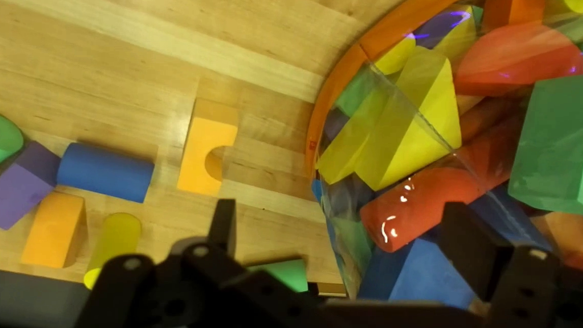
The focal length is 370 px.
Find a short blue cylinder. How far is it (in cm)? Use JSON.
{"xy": [106, 172], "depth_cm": 32.1}
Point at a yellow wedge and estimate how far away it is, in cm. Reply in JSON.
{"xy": [421, 122], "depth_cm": 24.1}
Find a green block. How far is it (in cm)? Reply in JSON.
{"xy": [552, 142], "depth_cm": 20.9}
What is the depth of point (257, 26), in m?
0.300
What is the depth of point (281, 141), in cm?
36.0
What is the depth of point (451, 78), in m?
0.243
